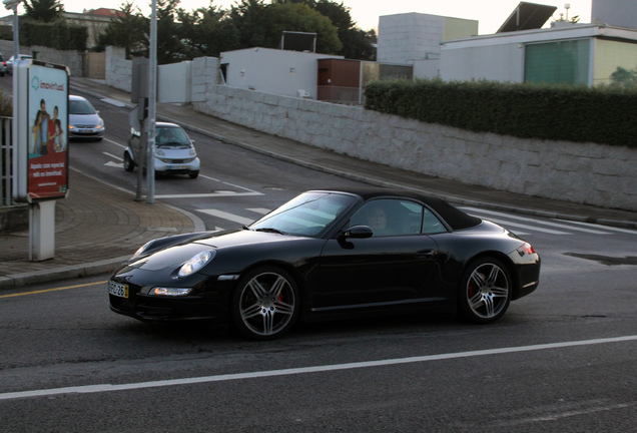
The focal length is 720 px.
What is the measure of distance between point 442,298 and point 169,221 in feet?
30.3

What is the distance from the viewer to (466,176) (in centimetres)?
2681

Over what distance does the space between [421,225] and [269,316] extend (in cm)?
191

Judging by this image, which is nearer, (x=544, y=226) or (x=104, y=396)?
(x=104, y=396)

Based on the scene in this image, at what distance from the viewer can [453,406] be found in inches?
192

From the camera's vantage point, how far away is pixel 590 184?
22.8m

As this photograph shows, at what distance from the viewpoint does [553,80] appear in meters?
30.7

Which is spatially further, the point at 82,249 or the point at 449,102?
the point at 449,102

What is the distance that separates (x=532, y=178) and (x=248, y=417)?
70.8ft

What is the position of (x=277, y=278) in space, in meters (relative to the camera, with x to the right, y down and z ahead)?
(-0.36, 0.55, 6.39)

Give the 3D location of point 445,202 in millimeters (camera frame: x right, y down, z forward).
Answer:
(1367, -146, 7770)

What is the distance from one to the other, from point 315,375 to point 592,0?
4045 cm

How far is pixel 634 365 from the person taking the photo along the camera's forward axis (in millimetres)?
6039

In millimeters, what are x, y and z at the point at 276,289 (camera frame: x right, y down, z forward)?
(-369, 645, 6391)

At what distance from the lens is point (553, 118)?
23859 mm

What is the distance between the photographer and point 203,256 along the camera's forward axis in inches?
250

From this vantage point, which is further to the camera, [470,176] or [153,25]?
[470,176]

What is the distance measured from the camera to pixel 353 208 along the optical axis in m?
6.96

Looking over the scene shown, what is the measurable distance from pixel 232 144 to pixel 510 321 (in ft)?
87.5

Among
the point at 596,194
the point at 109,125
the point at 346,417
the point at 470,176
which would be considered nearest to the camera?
the point at 346,417

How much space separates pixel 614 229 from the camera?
1886 cm

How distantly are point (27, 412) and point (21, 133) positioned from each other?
6310 millimetres

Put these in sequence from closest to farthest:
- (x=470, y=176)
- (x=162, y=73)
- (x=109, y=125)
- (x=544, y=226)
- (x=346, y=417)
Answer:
(x=346, y=417)
(x=544, y=226)
(x=470, y=176)
(x=109, y=125)
(x=162, y=73)
